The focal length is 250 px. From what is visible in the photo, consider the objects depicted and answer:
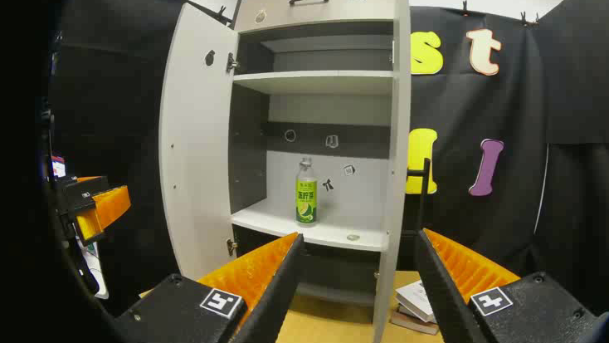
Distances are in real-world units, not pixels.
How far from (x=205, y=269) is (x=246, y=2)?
0.902 metres

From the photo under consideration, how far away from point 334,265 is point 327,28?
816 mm

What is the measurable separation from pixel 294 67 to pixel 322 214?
22.57 inches

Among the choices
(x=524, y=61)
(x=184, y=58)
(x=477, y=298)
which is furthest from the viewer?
(x=524, y=61)

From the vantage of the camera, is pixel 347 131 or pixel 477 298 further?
pixel 347 131

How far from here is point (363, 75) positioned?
509 mm

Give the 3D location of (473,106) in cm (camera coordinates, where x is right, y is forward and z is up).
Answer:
(71.9, 87.0, 31.0)

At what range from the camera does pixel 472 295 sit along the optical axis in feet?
0.229

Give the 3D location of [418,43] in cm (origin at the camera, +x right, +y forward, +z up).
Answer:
(48.6, 89.6, 64.7)

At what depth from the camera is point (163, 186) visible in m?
0.502

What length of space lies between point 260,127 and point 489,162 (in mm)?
975

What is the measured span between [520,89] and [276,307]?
128.5 cm

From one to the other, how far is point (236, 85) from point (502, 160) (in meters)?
1.125

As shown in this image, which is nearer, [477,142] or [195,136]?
[195,136]

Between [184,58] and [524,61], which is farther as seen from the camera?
[524,61]

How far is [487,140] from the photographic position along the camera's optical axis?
872 millimetres

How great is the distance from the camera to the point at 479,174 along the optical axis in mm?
910

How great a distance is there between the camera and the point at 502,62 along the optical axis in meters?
0.768

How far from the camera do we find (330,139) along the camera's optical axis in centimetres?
80.7

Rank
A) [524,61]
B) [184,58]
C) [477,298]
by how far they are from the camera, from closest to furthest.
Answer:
[477,298], [184,58], [524,61]

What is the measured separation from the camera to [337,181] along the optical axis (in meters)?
0.827

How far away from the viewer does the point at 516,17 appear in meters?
0.656

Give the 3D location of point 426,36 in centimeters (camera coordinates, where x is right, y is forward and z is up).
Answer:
(52.3, 87.6, 69.4)
